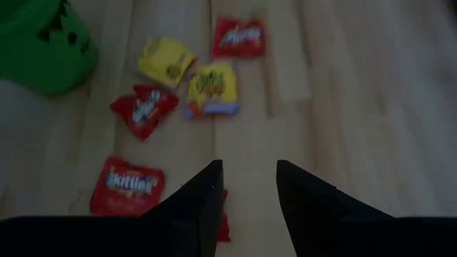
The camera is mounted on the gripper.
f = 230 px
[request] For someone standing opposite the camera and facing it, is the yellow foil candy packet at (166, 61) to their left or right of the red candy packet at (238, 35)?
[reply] right
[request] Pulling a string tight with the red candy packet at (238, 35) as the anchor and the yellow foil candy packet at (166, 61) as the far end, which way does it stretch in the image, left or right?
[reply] left
